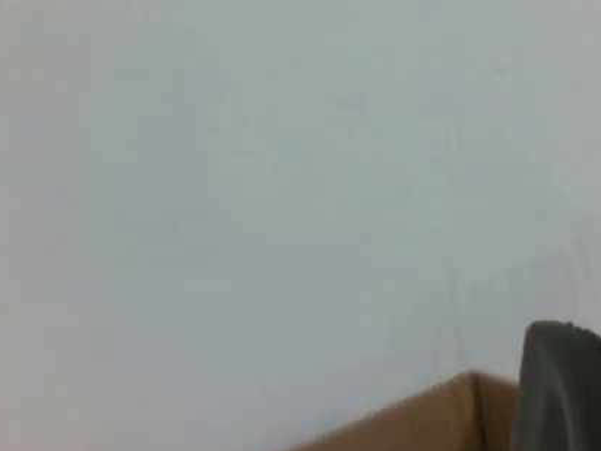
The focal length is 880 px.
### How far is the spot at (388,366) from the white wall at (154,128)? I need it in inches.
7.9 in

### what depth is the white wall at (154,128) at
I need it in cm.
46.9 cm

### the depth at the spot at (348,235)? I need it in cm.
51.9 cm

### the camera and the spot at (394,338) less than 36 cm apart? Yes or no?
No

